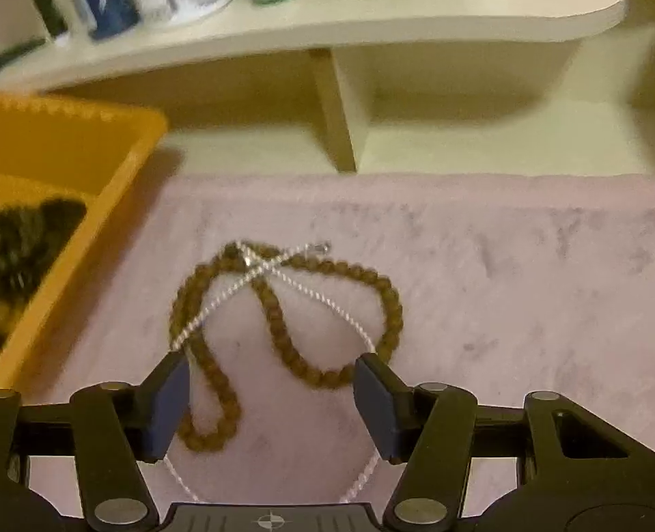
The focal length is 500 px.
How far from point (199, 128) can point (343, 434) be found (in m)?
0.280

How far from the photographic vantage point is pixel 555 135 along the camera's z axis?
30.2cm

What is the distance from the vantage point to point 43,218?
27.4cm

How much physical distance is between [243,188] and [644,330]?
243 mm

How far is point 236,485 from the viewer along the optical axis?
19.0 cm

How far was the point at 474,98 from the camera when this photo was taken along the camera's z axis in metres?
0.343

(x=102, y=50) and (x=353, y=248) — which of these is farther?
(x=102, y=50)

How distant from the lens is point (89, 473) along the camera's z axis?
61 millimetres

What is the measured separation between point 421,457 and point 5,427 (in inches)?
2.60

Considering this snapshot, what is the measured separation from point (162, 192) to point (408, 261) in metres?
0.178

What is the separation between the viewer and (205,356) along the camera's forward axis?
23.4 centimetres

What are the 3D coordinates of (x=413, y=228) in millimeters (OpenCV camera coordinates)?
(45, -19, 265)

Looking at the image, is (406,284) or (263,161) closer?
(406,284)

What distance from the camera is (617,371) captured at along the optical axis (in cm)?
18.8

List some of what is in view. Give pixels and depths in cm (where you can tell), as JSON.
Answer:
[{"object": "thin white chain", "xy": [272, 263]}, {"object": "pink mat", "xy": [546, 287], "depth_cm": 22.4}, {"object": "cream shelf", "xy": [339, 21], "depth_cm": 23.4}, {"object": "brown bead necklace", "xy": [386, 292]}]

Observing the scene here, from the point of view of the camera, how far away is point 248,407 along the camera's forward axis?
8.39 inches

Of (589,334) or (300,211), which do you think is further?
(300,211)

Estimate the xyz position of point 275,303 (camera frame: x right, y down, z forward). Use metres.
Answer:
(-0.025, 0.018, 0.249)
